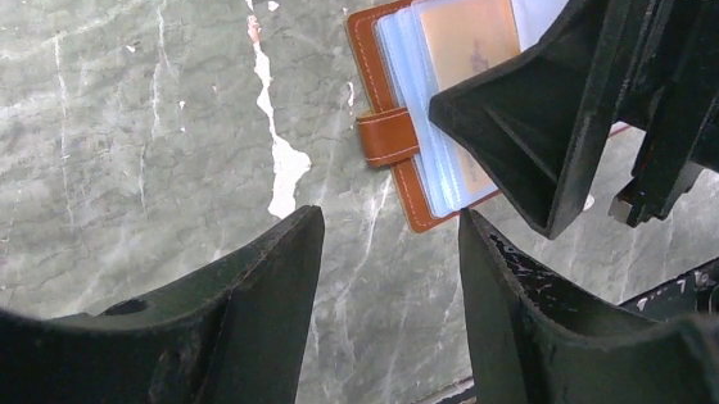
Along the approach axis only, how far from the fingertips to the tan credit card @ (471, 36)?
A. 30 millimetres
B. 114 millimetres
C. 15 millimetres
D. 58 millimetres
B.

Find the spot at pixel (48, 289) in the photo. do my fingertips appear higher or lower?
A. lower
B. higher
B.

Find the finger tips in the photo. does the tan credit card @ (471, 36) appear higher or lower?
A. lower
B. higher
B.

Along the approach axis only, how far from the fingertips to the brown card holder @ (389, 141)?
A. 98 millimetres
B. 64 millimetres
B.

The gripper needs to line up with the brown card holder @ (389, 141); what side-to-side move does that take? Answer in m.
Left: 0.011 metres

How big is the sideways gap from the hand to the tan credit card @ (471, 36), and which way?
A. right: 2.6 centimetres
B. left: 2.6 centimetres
A.

